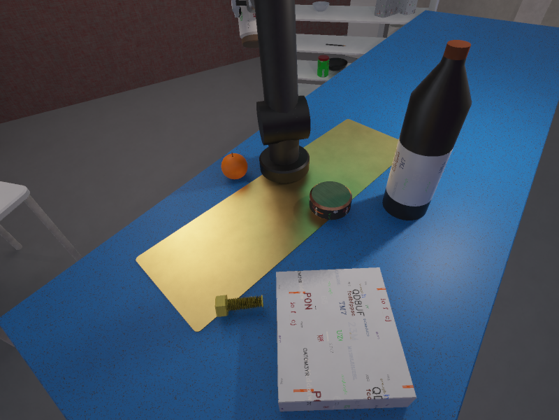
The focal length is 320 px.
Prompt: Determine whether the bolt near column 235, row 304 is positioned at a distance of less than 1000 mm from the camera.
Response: yep

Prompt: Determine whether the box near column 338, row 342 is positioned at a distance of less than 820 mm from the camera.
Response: yep

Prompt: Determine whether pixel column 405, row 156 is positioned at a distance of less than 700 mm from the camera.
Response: yep

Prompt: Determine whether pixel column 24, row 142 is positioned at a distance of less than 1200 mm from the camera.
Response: nope

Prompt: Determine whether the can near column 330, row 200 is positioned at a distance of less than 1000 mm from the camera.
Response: yep

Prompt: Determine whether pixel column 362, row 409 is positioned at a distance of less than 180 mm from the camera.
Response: nope

